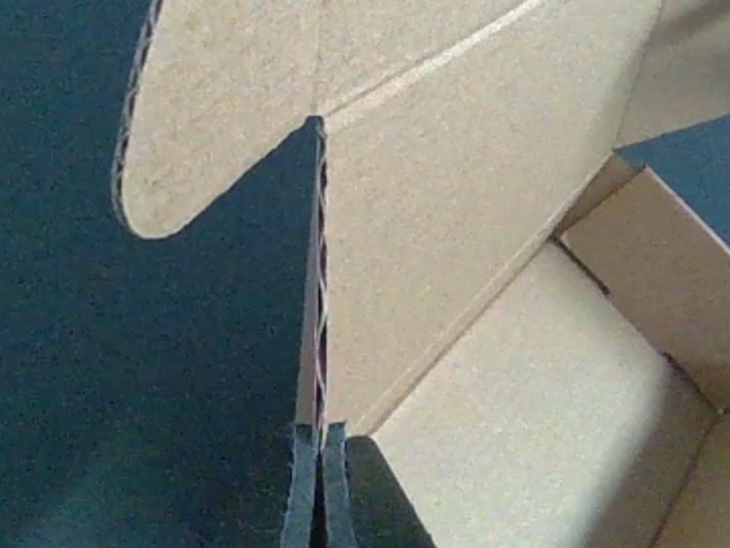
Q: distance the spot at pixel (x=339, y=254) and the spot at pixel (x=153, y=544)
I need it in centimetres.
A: roughly 10.6 centimetres
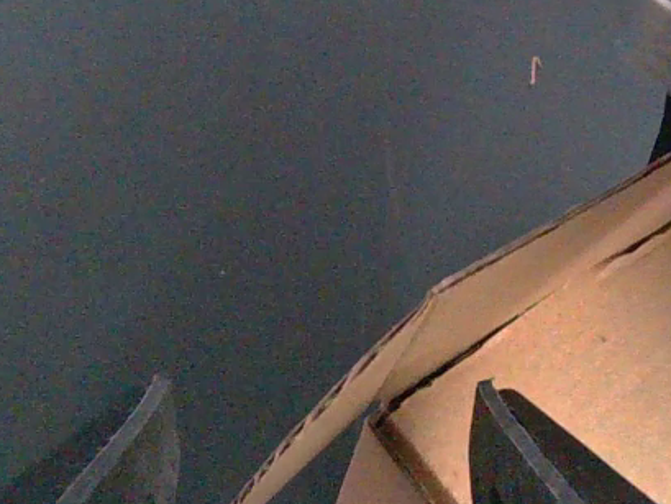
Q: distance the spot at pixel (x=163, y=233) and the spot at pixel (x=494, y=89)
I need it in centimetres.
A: roughly 17.1 centimetres
